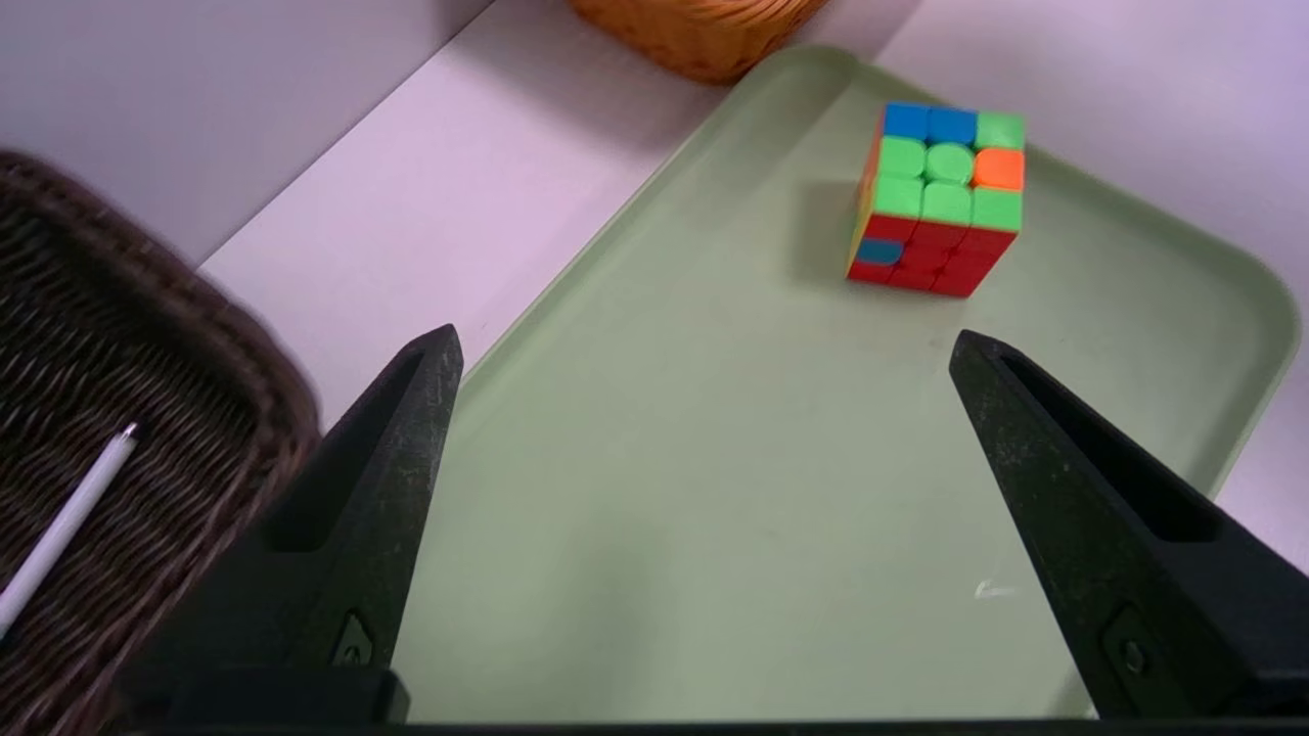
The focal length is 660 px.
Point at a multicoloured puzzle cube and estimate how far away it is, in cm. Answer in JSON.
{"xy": [938, 223], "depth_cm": 25.0}
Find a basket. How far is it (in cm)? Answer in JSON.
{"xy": [707, 39], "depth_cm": 30.6}
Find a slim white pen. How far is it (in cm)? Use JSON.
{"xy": [75, 512], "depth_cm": 27.7}
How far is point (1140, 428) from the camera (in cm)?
27.0
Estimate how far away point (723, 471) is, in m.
0.280
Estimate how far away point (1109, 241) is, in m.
0.302
